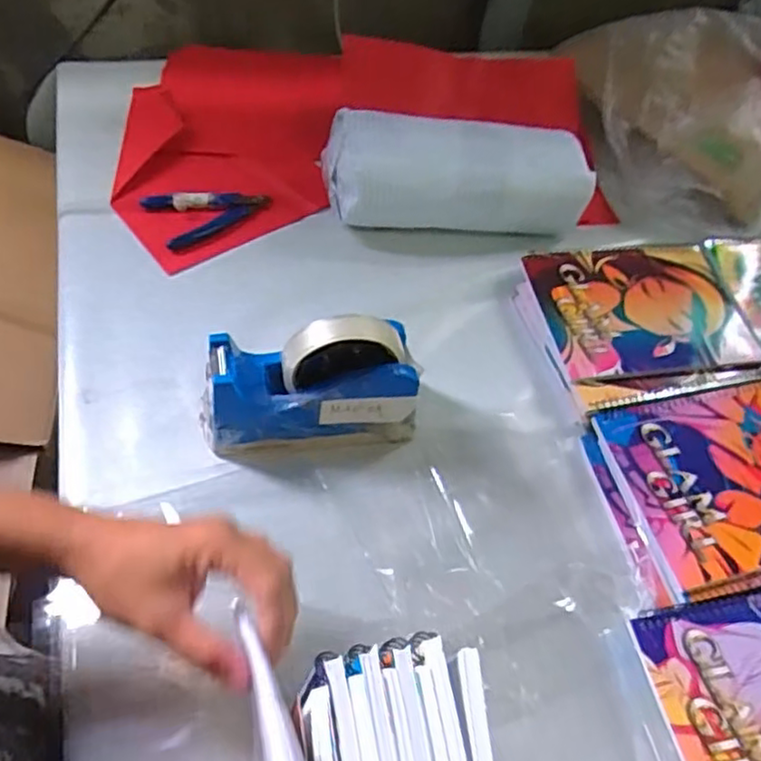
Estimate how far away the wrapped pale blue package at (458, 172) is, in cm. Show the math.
Edges: (321, 164), (594, 192)
Real span ≈ 27.4 cm
Span in the image = sqrt((594 - 321)^2 + (192 - 164)^2) = 274 px
Focal length ≈ 660 px
Distance = focal length * real span / span in the image = 660 * 27.4 / 274 = 66.0 cm
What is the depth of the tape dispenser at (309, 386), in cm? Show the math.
Edges: (202, 397), (419, 377)
Real span ≈ 16.2 cm
Span in the image = sqrt((419 - 202)^2 + (397 - 377)^2) = 218 px
Distance = focal length * real span / span in the image = 660 * 16.2 / 218 = 49.0 cm
